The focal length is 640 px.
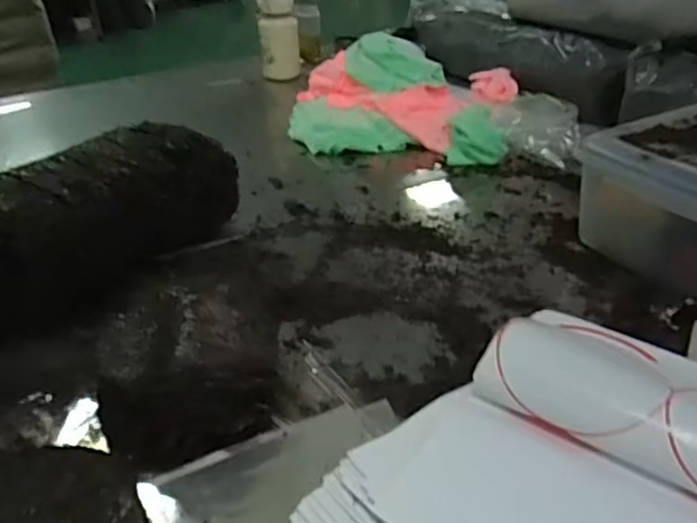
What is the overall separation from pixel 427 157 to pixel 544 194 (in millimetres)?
239

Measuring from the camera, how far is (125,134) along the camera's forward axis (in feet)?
2.880

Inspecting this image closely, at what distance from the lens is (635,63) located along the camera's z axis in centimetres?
126.1

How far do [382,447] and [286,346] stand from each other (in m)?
0.214

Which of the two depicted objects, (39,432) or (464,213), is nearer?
(39,432)

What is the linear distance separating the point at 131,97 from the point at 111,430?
1.099 meters

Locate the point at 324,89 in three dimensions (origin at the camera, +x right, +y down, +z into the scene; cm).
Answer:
(-5.3, -37.5, 140.7)

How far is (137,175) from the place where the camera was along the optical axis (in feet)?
2.663

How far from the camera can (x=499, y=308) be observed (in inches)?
31.79

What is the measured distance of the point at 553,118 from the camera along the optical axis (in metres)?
1.287

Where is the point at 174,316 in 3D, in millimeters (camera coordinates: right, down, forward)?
(-178, 56, 660)

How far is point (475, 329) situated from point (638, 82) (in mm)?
774

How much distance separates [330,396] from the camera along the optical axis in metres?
0.670

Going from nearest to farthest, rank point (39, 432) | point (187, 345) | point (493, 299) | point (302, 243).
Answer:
point (187, 345) → point (39, 432) → point (493, 299) → point (302, 243)

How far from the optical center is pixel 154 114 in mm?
1483

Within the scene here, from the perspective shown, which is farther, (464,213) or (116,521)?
(464,213)

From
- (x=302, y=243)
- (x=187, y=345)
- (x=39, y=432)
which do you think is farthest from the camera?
(x=302, y=243)

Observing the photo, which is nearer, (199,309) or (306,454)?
(306,454)

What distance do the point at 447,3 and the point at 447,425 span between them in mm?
1355

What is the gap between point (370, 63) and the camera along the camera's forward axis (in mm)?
1360

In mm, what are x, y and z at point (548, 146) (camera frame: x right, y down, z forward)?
(365, -210, 1178)

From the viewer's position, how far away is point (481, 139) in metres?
1.140

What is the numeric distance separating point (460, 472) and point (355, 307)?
302 mm
